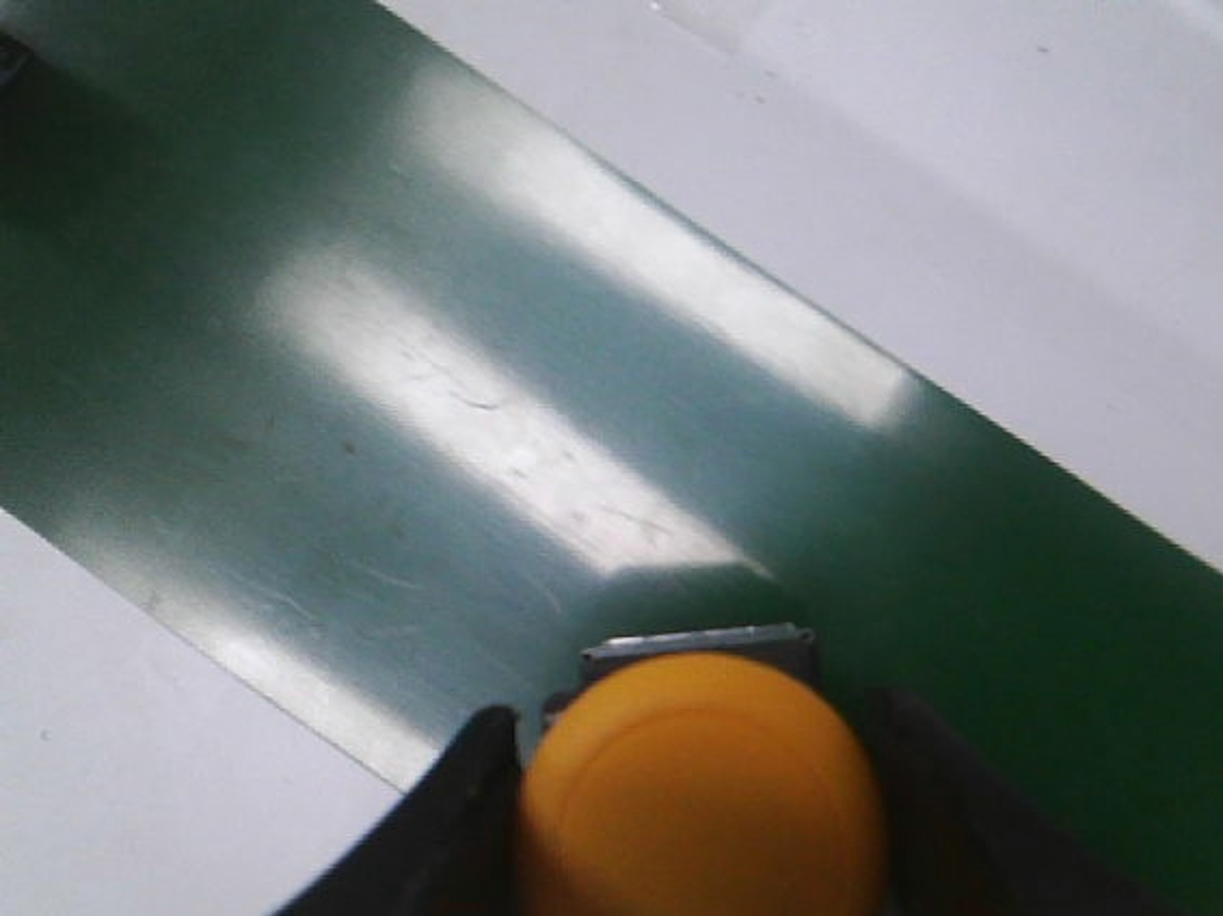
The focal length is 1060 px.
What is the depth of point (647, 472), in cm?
25.0
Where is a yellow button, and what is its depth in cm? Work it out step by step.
Pixel: (699, 852)
Edge pixels: (517, 844), (884, 844)
Size in pixels = 884 − 517 = 367 px
Physical size ≈ 3.4 cm
Depth = focal length × physical size / size in pixels = 1060 × 3.4 / 367 = 9.8 cm
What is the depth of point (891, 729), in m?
0.105
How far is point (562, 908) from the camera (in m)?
0.098
